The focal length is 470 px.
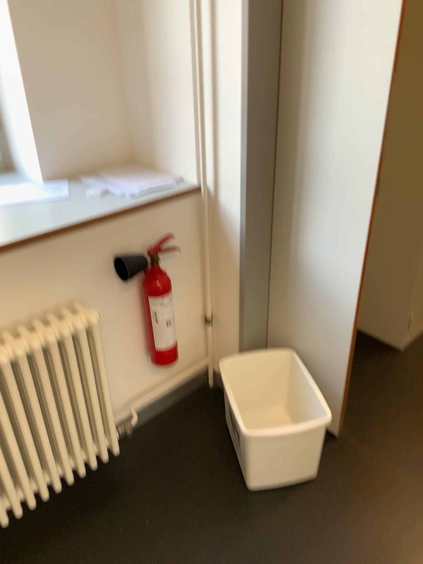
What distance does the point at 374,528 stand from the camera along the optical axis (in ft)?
5.12

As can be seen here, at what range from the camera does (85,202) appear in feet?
5.20

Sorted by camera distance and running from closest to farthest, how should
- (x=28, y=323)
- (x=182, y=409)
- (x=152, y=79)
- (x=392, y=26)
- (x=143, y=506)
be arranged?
(x=392, y=26), (x=28, y=323), (x=143, y=506), (x=152, y=79), (x=182, y=409)

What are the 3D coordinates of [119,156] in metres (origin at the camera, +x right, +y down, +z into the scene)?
(-0.40, -0.52, 2.02)

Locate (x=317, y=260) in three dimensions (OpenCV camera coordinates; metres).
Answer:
(0.38, -0.06, 1.67)

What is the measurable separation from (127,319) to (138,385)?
35 cm

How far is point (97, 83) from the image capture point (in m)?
1.85

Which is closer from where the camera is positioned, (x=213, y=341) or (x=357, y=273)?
(x=357, y=273)

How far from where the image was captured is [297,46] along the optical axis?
144cm

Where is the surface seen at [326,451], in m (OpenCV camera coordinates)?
(0.46, 0.69, 1.85)

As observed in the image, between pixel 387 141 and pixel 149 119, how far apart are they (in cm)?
103

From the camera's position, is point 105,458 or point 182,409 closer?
point 105,458

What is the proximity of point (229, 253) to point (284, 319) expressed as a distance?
1.20ft

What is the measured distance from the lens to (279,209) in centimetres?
173

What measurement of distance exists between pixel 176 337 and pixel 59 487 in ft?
2.33

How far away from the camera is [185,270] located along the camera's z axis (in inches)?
75.0

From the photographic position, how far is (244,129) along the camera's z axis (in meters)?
1.52

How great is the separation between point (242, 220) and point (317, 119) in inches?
16.5

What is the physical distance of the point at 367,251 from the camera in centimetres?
227

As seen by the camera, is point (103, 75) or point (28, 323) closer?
point (28, 323)

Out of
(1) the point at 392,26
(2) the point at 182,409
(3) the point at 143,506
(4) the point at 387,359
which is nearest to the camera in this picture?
(1) the point at 392,26

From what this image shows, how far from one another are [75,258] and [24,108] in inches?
25.7

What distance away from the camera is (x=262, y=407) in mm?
2008
